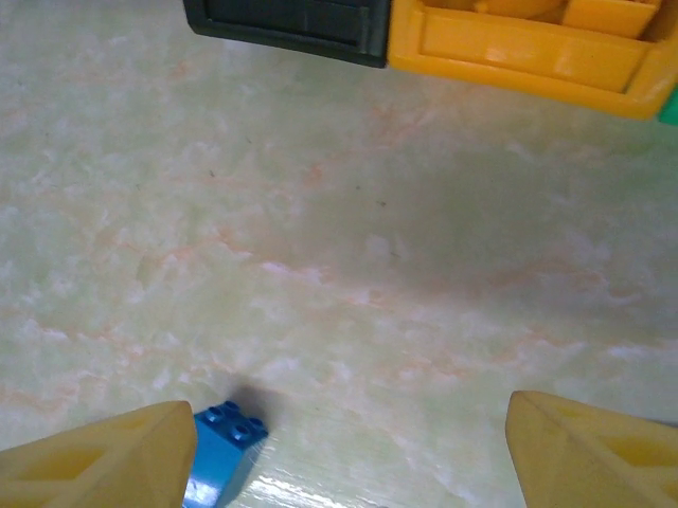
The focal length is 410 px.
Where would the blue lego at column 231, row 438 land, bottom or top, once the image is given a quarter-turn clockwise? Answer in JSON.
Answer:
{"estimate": "top"}
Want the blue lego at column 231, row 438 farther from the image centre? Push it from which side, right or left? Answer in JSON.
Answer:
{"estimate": "right"}
